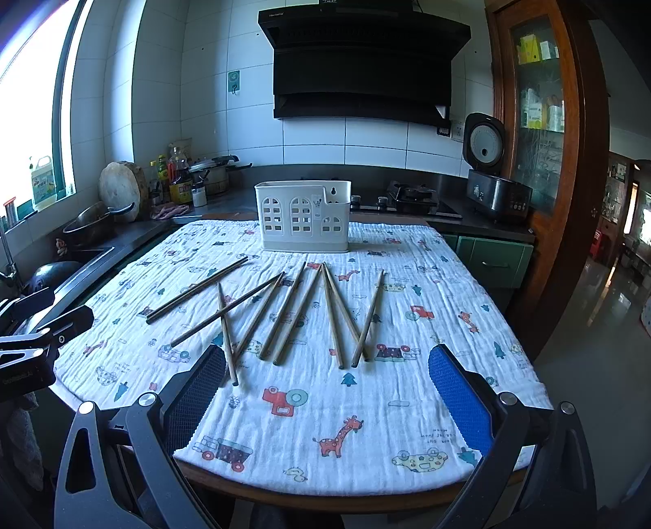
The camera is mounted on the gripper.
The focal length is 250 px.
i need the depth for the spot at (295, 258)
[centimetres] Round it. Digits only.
51
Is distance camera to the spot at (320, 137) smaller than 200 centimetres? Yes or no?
yes
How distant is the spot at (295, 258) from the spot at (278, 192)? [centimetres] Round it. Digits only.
14
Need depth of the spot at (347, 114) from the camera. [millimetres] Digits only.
1040
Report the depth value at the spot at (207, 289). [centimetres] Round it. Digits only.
40
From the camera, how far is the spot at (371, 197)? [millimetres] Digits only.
1062
